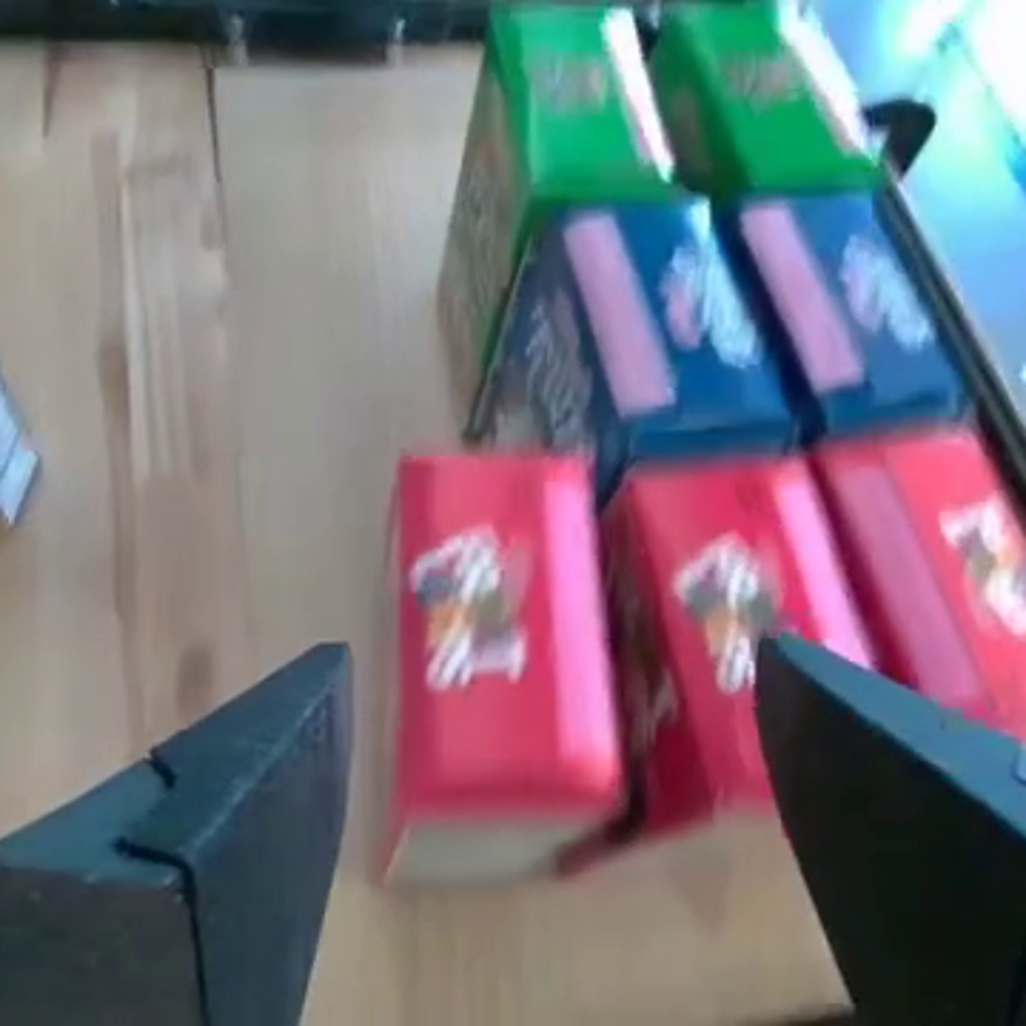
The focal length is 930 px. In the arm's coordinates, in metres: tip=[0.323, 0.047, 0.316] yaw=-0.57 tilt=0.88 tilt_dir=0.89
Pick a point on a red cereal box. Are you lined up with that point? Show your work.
Red cereal box: pixel (508, 782)
Spot straight below the gripper: (496, 790)
Error right in the picture ≈ 0.003 m
Error up in the picture ≈ 0.001 m
Picture right, in the arm's axes = (cos(yaw), sin(yaw)) = (cos(-0.57), sin(-0.57)) = (0.842, -0.540)
Picture up, in the arm's axes = (-sin(yaw), cos(yaw)) = (0.540, 0.842)
Move = error right × picture right + error up × picture up = 0.003 × (0.842, -0.540) + 0.001 × (0.540, 0.842) = (0.003, -0.001) m
Goal = tip + move = (0.323, 0.047) + (0.003, -0.001) = (0.326, 0.046) m
Distance to move = √(0.003² + (-0.001)²) = 0.003 m
Lined up (within 0.02 m)? 0.003 < 0.02, so yes
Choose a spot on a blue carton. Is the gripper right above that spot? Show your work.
Blue carton: pixel (833, 289)
Spot straight below the gripper: (496, 790)
Error right in the picture ≈ 0.086 m
Error up in the picture ≈ 0.124 m
Picture right, in the arm's axes = (cos(yaw), sin(yaw)) = (cos(-0.57), sin(-0.57)) = (0.842, -0.540)
Picture up, in the arm's axes = (-sin(yaw), cos(yaw)) = (0.540, 0.842)
Move = error right × picture right + error up × picture up = 0.086 × (0.842, -0.540) + 0.124 × (0.540, 0.842) = (0.139, 0.058) m
Goal = tip + move = (0.323, 0.047) + (0.139, 0.058) = (0.462, 0.105) m
Distance to move = √(0.139² + 0.058²) = 0.151 m
Lined up (within 0.02 m)? 0.151 ≥ 0.02, so no
